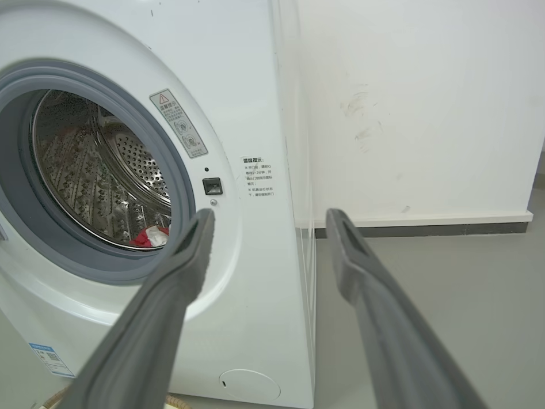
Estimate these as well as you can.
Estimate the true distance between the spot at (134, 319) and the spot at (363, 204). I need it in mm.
946

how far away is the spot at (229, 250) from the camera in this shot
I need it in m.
0.394

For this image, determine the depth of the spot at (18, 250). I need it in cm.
47.9

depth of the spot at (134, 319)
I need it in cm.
6.9

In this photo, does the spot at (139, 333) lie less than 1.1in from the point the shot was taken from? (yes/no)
No.

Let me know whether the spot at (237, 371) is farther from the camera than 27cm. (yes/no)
Yes.

